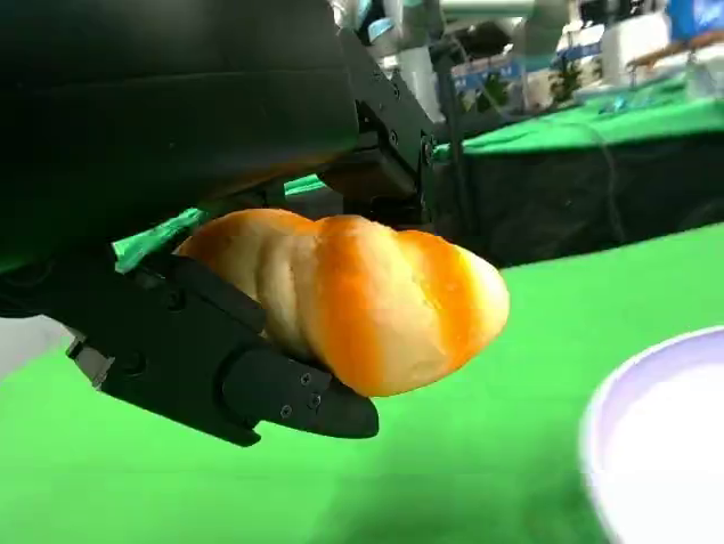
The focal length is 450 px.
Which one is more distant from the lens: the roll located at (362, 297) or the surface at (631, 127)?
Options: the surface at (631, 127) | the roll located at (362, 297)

the surface at (631, 127)

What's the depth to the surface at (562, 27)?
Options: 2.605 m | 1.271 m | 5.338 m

1.271 m

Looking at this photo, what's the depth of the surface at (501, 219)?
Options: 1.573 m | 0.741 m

0.741 m

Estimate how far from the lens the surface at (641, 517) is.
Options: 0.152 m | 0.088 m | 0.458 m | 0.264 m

0.152 m

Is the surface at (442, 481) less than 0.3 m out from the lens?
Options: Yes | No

Yes

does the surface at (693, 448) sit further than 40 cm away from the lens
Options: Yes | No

No

